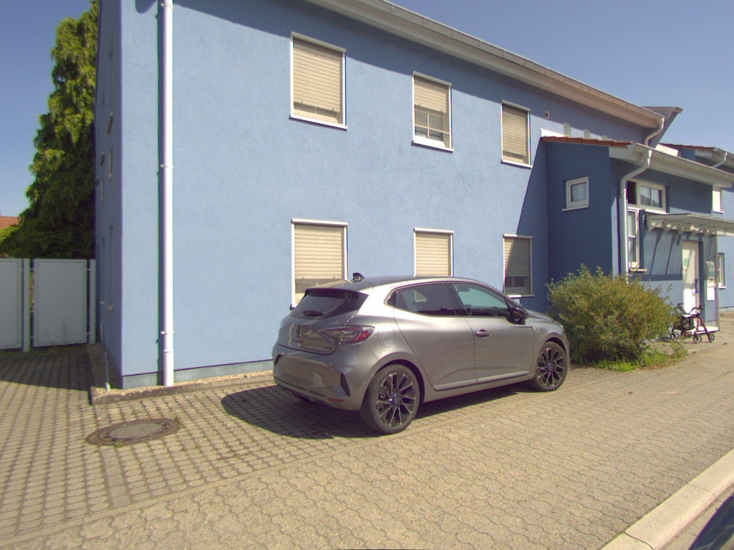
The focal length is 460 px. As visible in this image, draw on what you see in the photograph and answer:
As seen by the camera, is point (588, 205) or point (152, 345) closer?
point (152, 345)

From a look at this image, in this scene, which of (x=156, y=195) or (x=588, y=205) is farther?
(x=588, y=205)

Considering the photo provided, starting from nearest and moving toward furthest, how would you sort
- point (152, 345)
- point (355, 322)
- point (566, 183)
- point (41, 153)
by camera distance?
point (355, 322), point (152, 345), point (566, 183), point (41, 153)

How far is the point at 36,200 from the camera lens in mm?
13612

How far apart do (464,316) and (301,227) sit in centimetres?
316

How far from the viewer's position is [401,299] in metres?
4.52

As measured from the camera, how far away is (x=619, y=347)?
7.54 metres

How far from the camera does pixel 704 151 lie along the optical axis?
51.1ft

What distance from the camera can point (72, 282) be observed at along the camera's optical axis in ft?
33.1

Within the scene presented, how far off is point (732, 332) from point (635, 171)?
17.7 ft

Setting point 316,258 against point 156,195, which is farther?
point 316,258

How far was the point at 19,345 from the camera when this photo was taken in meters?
9.64

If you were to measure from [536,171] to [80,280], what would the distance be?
10334 mm

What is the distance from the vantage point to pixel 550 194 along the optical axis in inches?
401

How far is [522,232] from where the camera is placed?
9.72 meters

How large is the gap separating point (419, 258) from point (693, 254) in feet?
25.8

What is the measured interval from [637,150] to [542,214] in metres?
2.20

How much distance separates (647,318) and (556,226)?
3.39m

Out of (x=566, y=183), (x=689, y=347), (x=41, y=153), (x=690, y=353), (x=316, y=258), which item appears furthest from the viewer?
(x=41, y=153)

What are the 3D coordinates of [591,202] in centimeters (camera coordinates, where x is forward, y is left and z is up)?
(943, -473, 147)

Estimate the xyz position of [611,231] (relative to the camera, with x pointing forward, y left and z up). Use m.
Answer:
(9.05, -4.94, 0.84)

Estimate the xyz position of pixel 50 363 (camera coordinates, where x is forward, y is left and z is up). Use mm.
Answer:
(7904, 5368, -1446)

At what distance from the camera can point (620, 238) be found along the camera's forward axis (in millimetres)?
9048
